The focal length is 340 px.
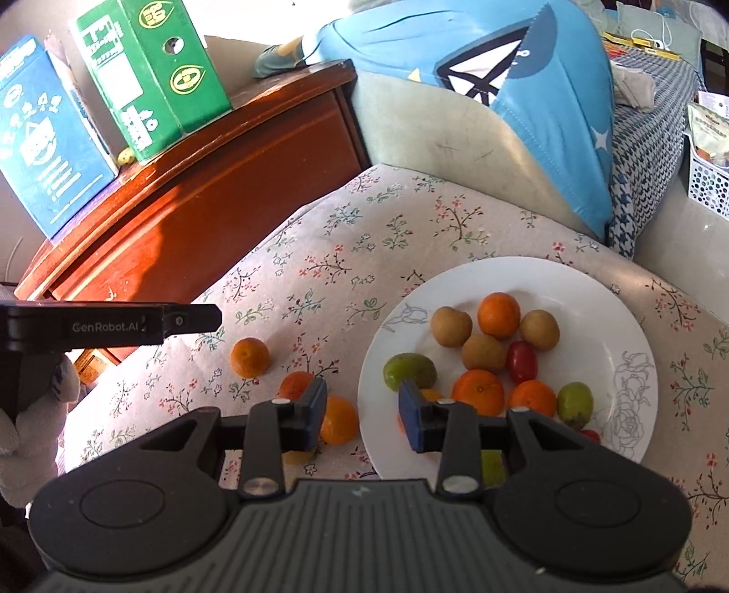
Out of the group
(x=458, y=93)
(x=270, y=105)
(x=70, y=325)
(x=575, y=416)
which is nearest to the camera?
(x=70, y=325)

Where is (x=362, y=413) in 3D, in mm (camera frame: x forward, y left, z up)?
(216, -2, -70)

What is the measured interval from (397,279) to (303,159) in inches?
8.63

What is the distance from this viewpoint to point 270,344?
30.5 cm

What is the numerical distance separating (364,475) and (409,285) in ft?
0.54

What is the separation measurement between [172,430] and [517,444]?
8.5cm

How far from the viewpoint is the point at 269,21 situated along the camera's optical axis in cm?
51.2

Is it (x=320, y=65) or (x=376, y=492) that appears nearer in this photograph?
(x=376, y=492)

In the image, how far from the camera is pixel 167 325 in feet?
0.56

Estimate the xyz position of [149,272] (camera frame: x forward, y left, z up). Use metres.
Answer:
(0.349, 0.251, 0.041)

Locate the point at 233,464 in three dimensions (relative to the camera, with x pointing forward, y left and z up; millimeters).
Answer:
(233, 99, -123)

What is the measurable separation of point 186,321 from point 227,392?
0.11m

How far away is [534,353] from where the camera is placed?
0.20 m

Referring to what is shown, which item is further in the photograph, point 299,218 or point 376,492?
point 299,218

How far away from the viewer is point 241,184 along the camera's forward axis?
0.37 m

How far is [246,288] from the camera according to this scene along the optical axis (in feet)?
1.22

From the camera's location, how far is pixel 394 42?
274 millimetres

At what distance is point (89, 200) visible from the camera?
327 millimetres

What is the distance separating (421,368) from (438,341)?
3.3 centimetres

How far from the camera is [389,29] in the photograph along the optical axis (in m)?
0.26

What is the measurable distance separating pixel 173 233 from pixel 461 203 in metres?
0.32

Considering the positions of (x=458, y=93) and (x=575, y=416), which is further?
(x=458, y=93)

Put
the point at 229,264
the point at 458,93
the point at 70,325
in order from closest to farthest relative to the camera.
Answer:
the point at 70,325
the point at 458,93
the point at 229,264
